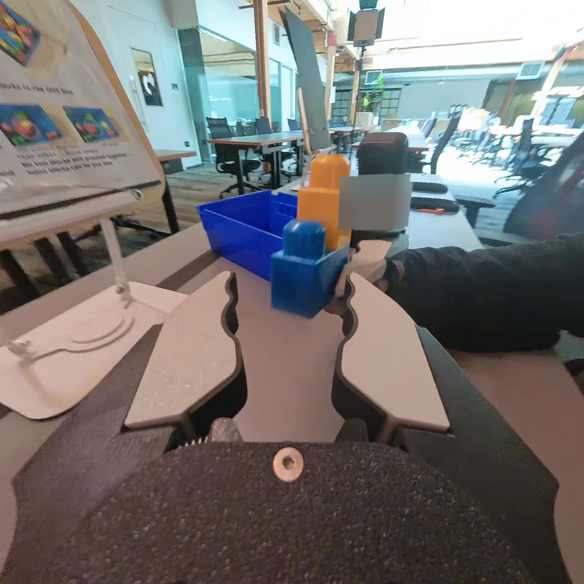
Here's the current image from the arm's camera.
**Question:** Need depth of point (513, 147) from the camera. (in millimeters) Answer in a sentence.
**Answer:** Point (513, 147) sits 4650 mm from the camera.

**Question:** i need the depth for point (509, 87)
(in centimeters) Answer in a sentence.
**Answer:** Relative to the camera, point (509, 87) sits at a depth of 487.3 cm.

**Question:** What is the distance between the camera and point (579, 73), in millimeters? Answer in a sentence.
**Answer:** Point (579, 73) appears at a camera distance of 4321 mm.

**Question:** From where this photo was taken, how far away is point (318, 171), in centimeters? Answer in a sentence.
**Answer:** The estimated depth of point (318, 171) from the camera is 15.6 cm.

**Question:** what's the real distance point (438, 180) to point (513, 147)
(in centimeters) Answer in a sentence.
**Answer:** The estimated distance from point (513, 147) to point (438, 180) is 508.4 cm.

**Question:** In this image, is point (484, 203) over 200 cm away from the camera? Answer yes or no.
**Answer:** no

